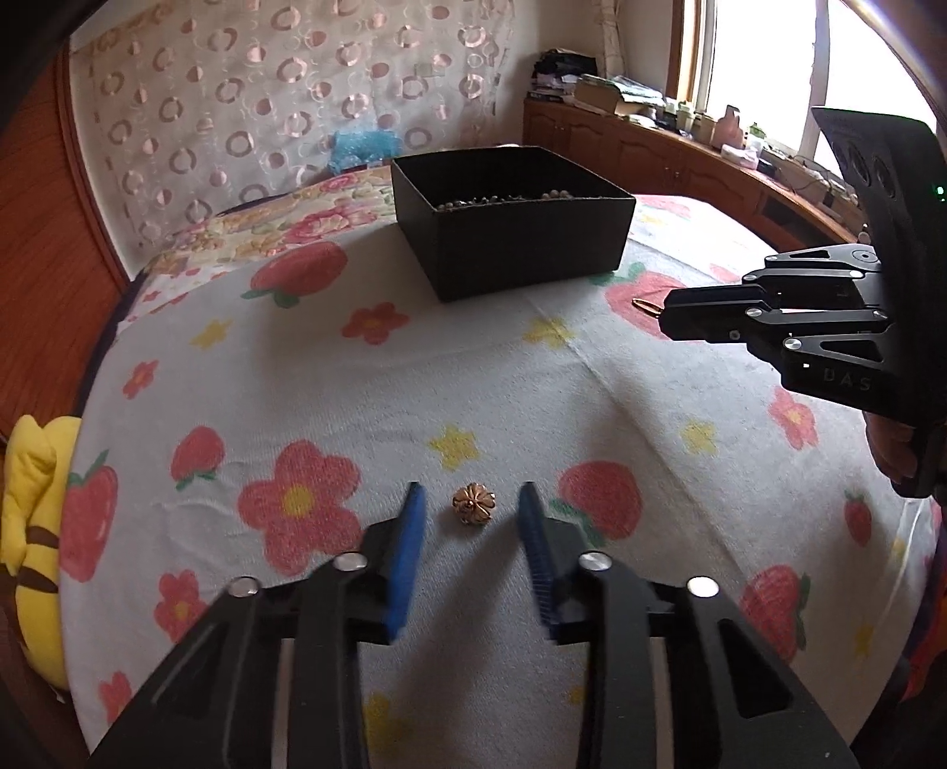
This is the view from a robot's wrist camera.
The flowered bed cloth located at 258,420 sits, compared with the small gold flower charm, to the left in the photo.
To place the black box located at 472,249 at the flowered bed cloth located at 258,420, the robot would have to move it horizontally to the left in the image.
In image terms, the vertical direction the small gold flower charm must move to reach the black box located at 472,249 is up.
